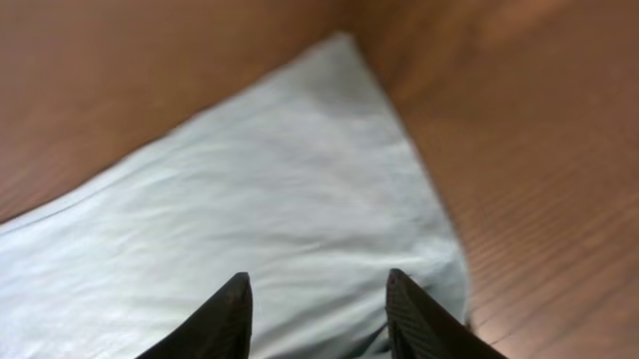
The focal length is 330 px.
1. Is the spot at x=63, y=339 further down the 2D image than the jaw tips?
yes
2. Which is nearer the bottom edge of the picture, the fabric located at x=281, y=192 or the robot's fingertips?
the robot's fingertips
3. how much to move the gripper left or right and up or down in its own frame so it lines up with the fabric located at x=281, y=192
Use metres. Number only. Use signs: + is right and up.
-0.023, -0.023
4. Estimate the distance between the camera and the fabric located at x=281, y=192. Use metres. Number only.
0.206
